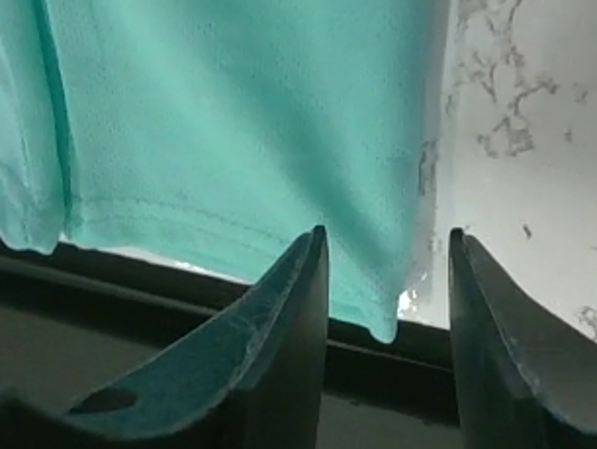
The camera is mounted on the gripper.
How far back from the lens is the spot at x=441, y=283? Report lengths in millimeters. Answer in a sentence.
Measured from the camera, the spot at x=441, y=283 is 193 millimeters away.
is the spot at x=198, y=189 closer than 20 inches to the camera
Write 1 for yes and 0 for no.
1
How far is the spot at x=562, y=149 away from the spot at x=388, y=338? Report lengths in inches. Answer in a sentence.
The direct distance between the spot at x=562, y=149 and the spot at x=388, y=338 works out to 2.7 inches.
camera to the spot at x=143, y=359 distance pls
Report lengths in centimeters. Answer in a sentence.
Measured from the camera, the spot at x=143, y=359 is 26.5 centimeters away.
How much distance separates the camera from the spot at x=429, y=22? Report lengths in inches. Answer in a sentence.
In camera coordinates, the spot at x=429, y=22 has a depth of 6.0 inches.
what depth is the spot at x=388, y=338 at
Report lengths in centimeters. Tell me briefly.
The spot at x=388, y=338 is at a depth of 19.6 centimeters.
